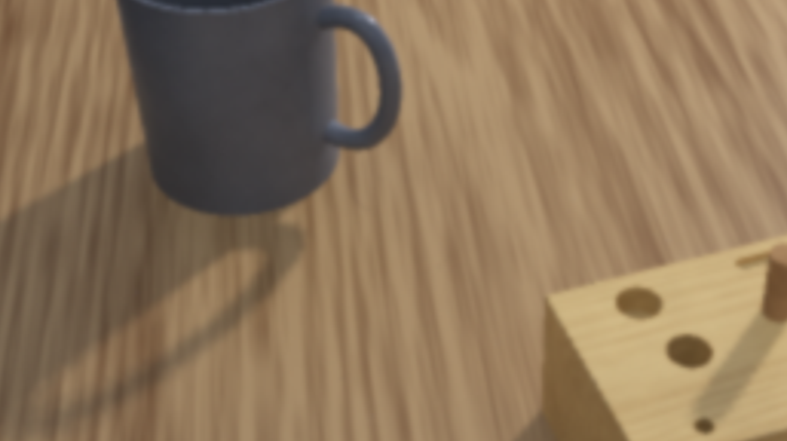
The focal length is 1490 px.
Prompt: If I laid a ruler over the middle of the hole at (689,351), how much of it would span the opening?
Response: approx. 1.6 cm

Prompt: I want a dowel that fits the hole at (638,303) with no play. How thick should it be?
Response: approx. 1.7 cm

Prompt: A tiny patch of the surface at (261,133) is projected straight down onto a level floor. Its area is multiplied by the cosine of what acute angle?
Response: approx. 88°

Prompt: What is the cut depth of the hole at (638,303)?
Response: approx. 1.1 cm

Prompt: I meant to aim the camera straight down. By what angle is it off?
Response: approx. 50°

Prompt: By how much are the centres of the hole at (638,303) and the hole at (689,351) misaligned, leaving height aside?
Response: approx. 2.7 cm

